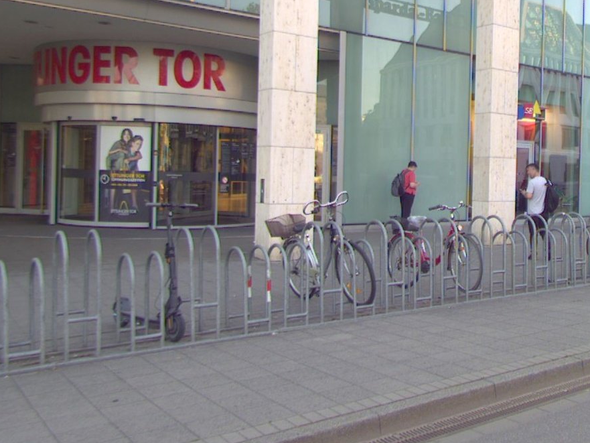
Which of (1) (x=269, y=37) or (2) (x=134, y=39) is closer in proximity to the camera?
(1) (x=269, y=37)

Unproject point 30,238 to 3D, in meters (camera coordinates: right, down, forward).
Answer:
(-4.76, 0.26, 13.53)

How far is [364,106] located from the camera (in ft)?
51.9

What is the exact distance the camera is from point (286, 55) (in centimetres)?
1107

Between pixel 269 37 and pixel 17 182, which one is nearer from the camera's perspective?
pixel 269 37

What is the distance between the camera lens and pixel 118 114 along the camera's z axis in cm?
1603

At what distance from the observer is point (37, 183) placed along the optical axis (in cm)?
2236

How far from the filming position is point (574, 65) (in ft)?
63.9

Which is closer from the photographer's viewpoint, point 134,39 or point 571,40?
point 134,39

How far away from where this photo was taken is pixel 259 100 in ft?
37.3

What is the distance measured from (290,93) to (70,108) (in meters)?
7.32

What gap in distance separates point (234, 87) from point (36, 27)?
423 cm

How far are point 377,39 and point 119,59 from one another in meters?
5.87

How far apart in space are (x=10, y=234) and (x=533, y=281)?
1020 cm

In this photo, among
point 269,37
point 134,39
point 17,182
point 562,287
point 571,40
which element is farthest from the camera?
point 17,182

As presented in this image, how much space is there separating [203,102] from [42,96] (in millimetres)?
3855

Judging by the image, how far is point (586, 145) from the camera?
20.0 meters

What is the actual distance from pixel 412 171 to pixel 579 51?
8.35 meters

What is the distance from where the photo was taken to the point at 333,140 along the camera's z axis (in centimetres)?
1722

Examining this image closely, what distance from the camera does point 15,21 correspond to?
48.1 ft

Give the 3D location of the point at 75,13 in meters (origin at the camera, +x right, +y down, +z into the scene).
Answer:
(-4.09, -3.85, 13.51)

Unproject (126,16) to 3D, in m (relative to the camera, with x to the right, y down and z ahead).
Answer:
(-3.21, -3.86, 13.63)

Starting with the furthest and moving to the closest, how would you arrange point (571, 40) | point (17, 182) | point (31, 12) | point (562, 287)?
1. point (17, 182)
2. point (571, 40)
3. point (31, 12)
4. point (562, 287)
